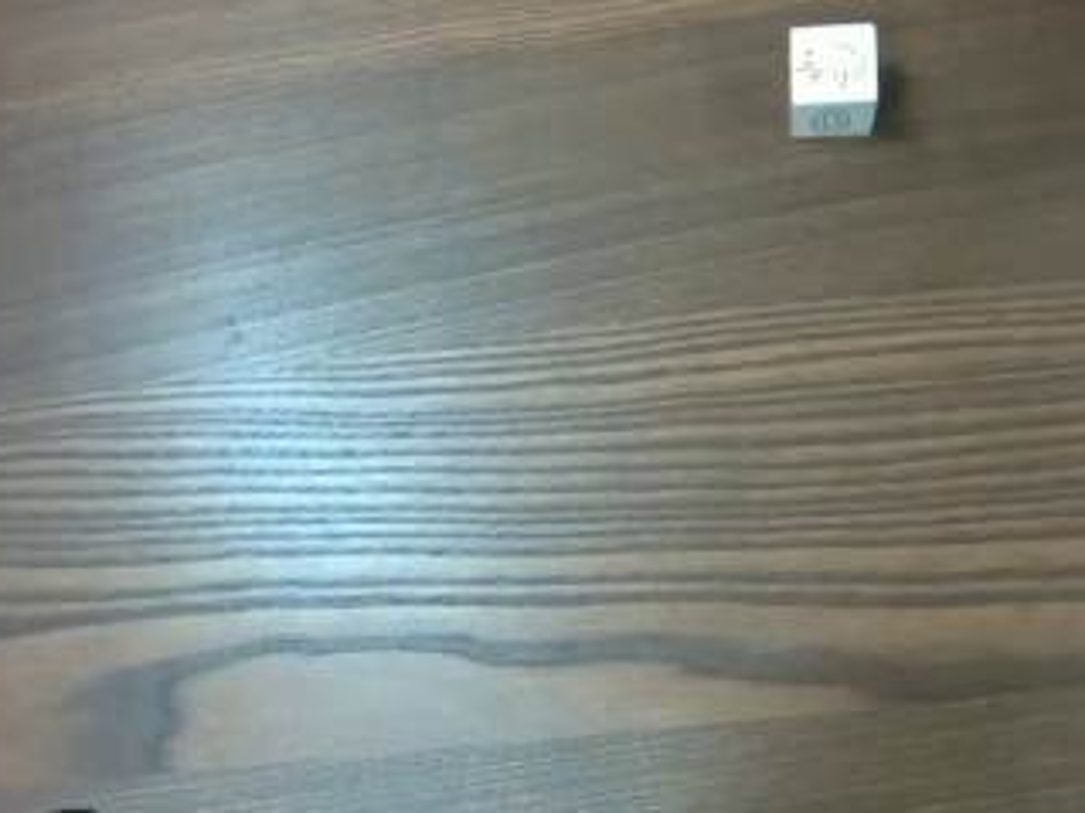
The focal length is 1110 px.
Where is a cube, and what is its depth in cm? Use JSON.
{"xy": [831, 49], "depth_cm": 38.3}
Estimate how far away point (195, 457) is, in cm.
43.2
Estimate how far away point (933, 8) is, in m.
0.423
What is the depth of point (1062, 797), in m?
0.383
